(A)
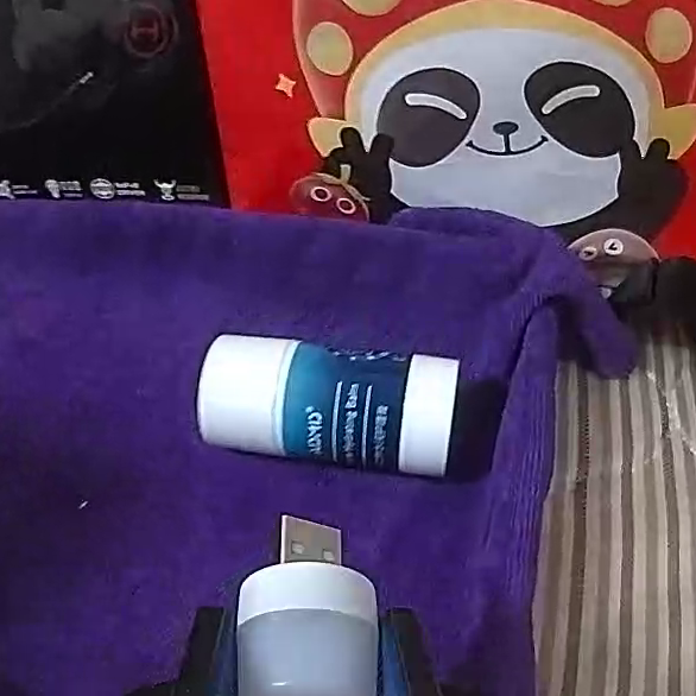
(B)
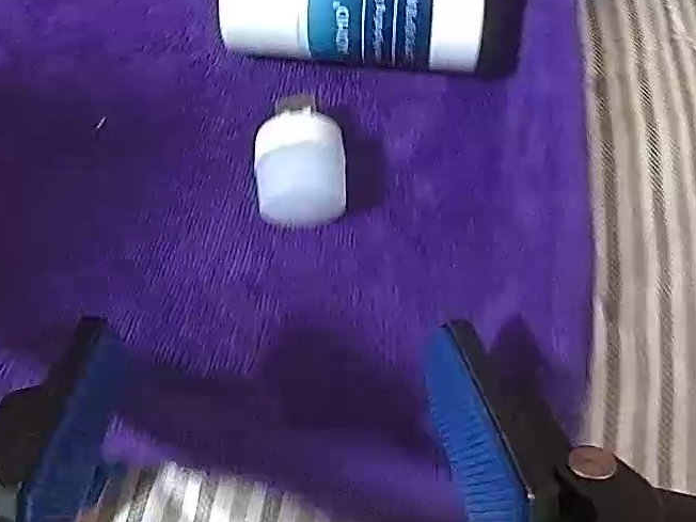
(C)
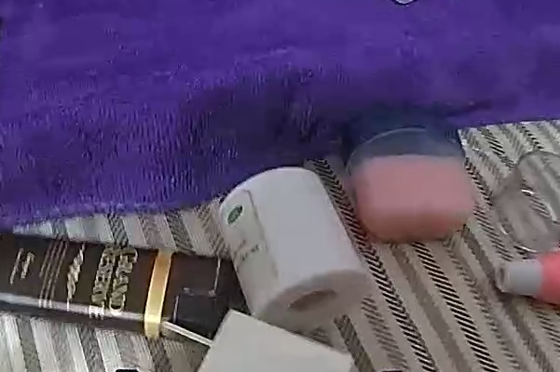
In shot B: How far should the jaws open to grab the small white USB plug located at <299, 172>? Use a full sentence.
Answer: A gripper closing on the small white USB plug located at <299, 172> needs an opening of about 23 mm.
